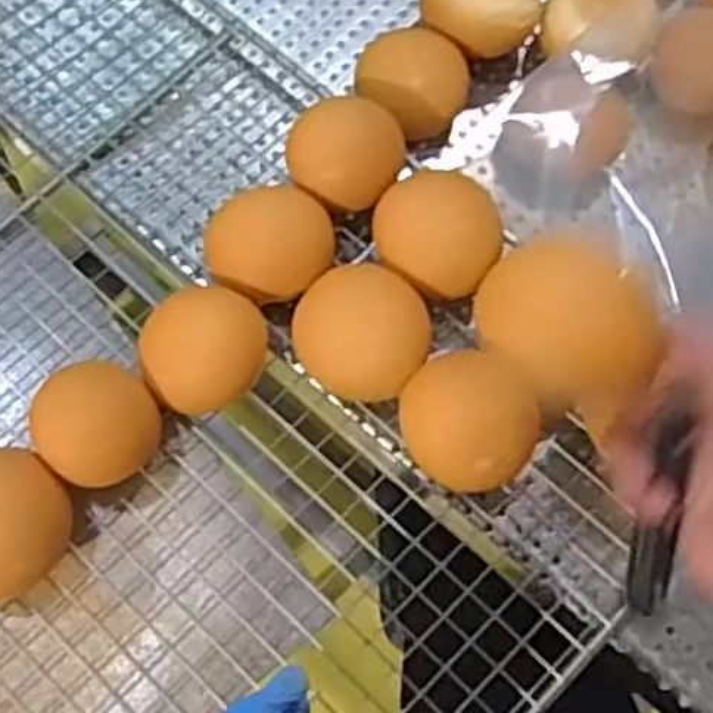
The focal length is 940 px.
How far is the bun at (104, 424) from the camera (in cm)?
56.5
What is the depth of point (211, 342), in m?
0.549
